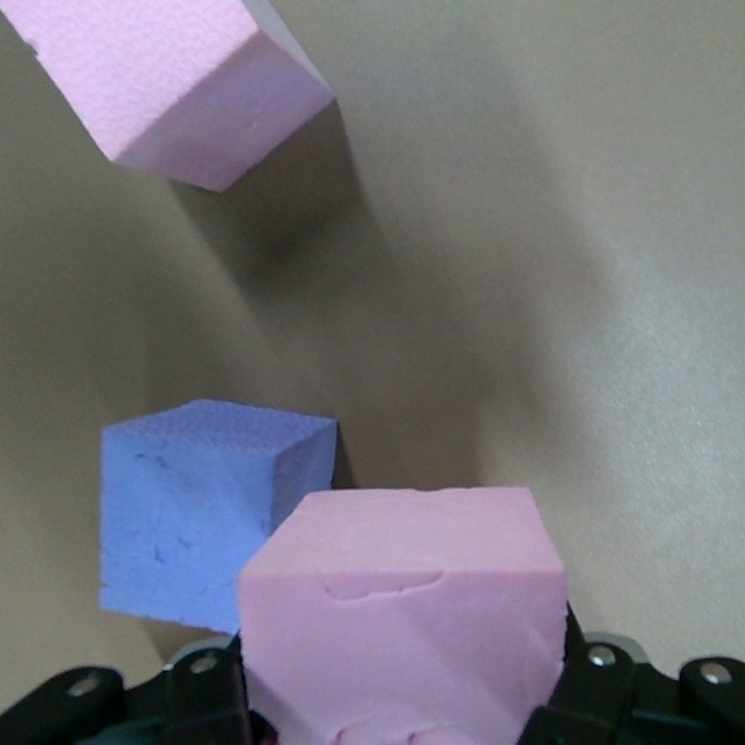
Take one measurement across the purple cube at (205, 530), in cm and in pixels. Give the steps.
True size ≈ 8.3 cm
Opposite edges: (190, 625), (226, 402)
Size in the image = √((226 − 190)² + (625 − 402)²) = 226 px
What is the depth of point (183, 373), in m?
0.247
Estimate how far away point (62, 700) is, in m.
0.099
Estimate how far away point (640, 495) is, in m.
0.227
